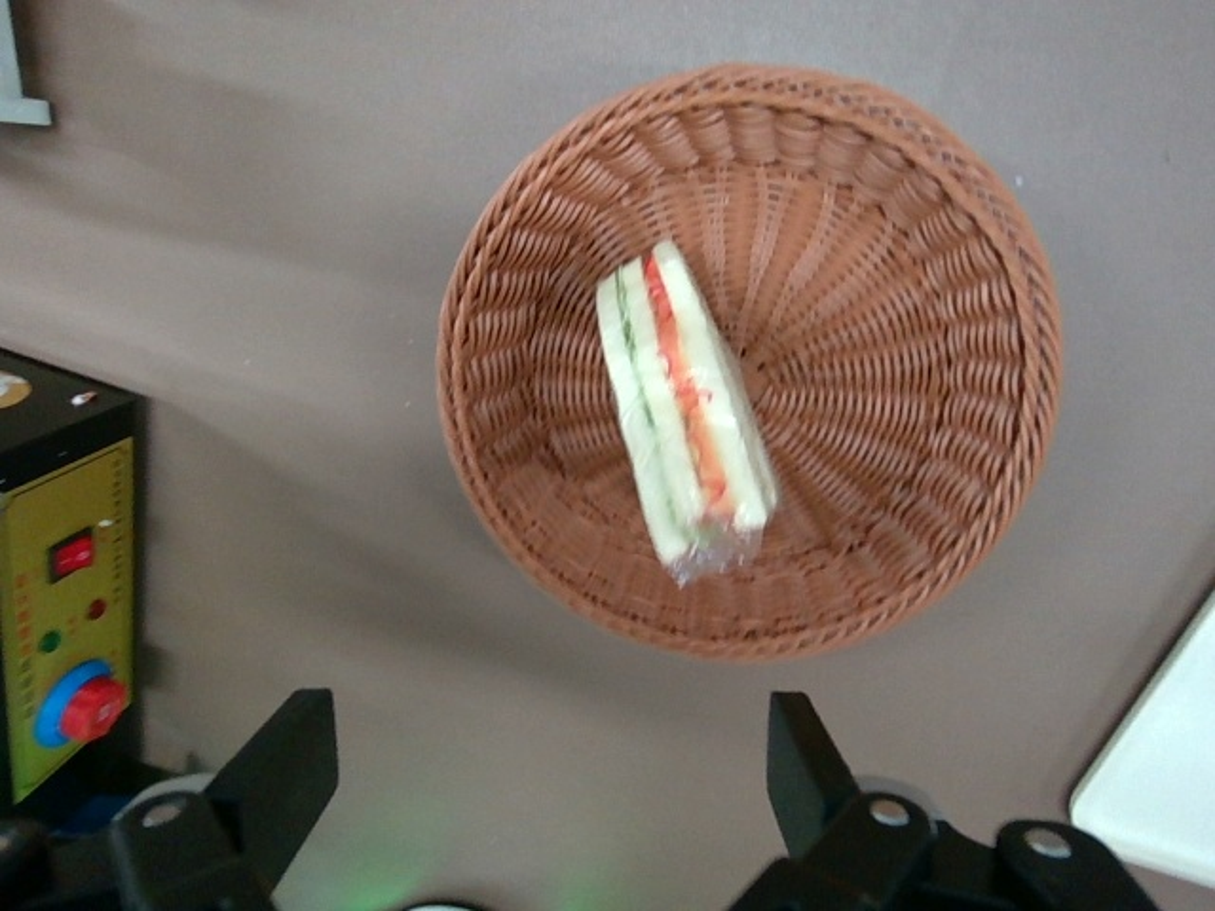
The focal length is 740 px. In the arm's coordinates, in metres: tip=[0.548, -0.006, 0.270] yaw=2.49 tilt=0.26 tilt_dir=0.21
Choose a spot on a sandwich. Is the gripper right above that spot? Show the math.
Sandwich: pixel (682, 409)
Spot straight below the gripper: (647, 451)
Gap right in the image ≈ 0.014 m
Gap up in the image ≈ 0.017 m
Image right, in the arm's axes = (cos(yaw), sin(yaw)) = (cos(2.49), sin(2.49)) = (-0.795, 0.606)
Image up, in the arm's axes = (-sin(yaw), cos(yaw)) = (-0.606, -0.795)
Move = gap right × image right + gap up × image up = 0.014 × (-0.795, 0.606) + 0.017 × (-0.606, -0.795) = (-0.021, -0.005) m
Goal = tip + move = (0.548, -0.006) + (-0.021, -0.005) = (0.527, -0.011) m
Distance to move = √((-0.021)² + (-0.005)²) = 0.022 m
Lined up (within 0.02 m)? 0.022 ≥ 0.02, so no
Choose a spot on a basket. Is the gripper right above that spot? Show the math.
Basket: pixel (914, 247)
Spot straight below the gripper: (647, 451)
Gap right in the image ≈ 0.118 m
Gap up in the image ≈ 0.079 m
Image right, in the arm's axes = (cos(yaw), sin(yaw)) = (cos(2.49), sin(2.49)) = (-0.795, 0.606)
Image up, in the arm's axes = (-sin(yaw), cos(yaw)) = (-0.606, -0.795)
Move = gap right × image right + gap up × image up = 0.118 × (-0.795, 0.606) + 0.079 × (-0.606, -0.795) = (-0.142, 0.009) m
Goal = tip + move = (0.548, -0.006) + (-0.142, 0.009) = (0.406, 0.003) m
Distance to move = √((-0.142)² + 0.009²) = 0.142 m
Lined up (within 0.02 m)? 0.142 ≥ 0.02, so no
